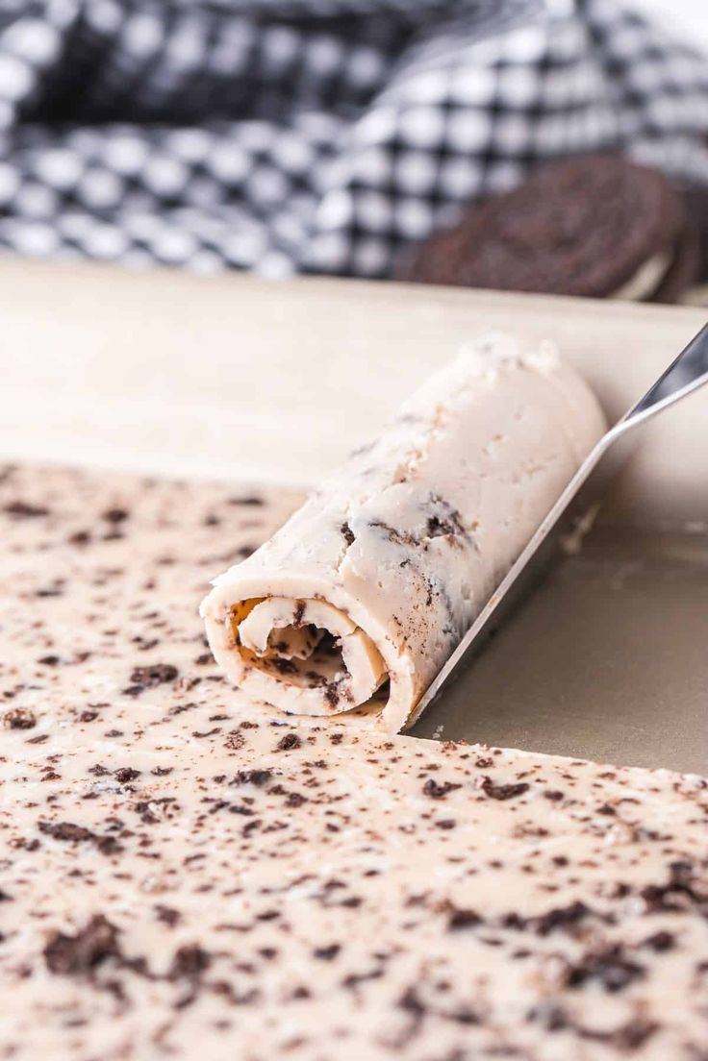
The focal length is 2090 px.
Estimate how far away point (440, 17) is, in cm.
43.6
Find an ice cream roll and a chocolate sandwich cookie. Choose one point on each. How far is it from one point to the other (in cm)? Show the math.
Ice cream roll: at (406, 539), depth ≈ 24.3 cm
Chocolate sandwich cookie: at (568, 236), depth ≈ 37.0 cm
Difference across the image ≈ 6.2 cm
Depth difference = 37.0 − 24.3 = 12.7 cm
Total distance = √(difference across the image² + depth difference²) = √(6.2² + 12.7²) = 14.1 cm
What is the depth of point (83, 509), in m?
0.307
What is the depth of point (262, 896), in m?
0.210
